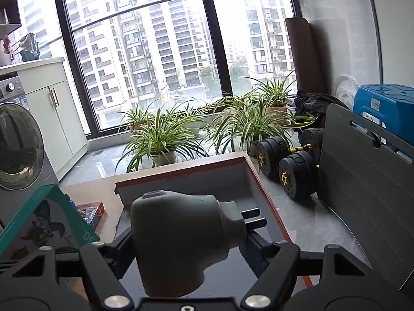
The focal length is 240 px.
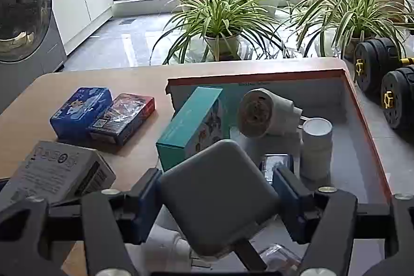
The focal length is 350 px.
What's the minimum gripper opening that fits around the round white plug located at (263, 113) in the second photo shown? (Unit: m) 0.047 meters
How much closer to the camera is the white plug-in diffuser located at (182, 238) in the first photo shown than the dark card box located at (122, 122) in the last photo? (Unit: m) 0.326 meters
